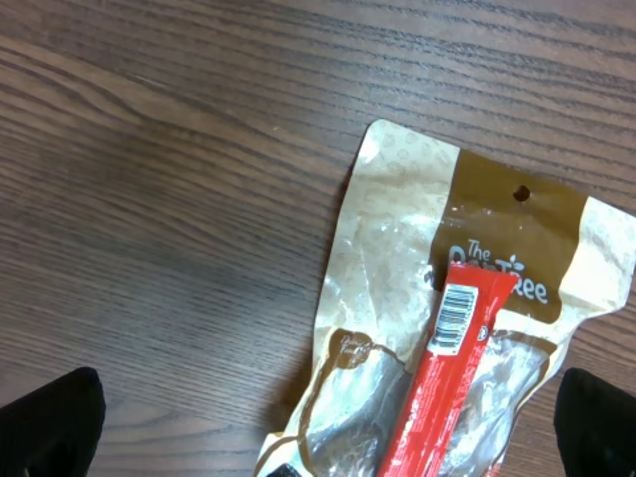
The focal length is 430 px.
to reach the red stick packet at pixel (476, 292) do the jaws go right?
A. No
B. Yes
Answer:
B.
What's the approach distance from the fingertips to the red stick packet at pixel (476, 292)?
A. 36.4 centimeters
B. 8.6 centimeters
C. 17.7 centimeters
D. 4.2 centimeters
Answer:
B.
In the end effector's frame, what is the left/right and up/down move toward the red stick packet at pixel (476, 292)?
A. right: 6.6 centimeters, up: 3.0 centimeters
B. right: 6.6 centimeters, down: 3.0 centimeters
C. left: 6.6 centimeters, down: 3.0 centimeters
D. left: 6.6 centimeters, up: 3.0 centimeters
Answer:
B.
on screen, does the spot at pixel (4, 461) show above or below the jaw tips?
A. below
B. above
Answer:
A.
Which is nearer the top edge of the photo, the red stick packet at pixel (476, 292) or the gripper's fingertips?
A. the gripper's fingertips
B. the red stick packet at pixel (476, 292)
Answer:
B.
